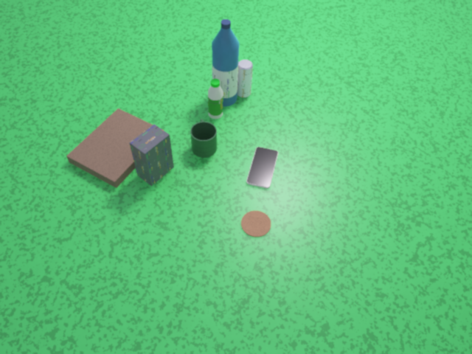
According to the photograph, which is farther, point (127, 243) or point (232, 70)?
point (232, 70)

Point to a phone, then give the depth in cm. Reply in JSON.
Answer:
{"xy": [262, 167], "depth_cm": 137.9}

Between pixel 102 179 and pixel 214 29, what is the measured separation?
2.800ft

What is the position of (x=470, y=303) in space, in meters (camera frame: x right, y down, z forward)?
(0.614, 0.330, 1.140)

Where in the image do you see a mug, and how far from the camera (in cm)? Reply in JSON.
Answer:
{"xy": [203, 133], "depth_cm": 143.4}

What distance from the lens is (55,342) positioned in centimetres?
104.8

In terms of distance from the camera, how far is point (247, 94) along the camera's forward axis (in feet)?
5.14

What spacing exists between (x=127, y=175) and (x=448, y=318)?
978 millimetres

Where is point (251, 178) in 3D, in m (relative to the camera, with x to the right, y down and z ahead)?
(0.047, 0.006, 1.352)

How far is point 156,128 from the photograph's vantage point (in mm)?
1268

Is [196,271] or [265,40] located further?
[265,40]

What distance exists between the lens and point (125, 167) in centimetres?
133.3

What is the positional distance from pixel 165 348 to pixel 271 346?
0.25 m

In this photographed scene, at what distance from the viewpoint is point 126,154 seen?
4.470ft

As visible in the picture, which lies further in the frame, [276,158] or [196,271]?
[276,158]

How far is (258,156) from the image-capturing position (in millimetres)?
1406

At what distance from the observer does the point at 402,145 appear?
146.6 centimetres

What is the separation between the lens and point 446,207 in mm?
1320

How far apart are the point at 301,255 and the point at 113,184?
591 millimetres
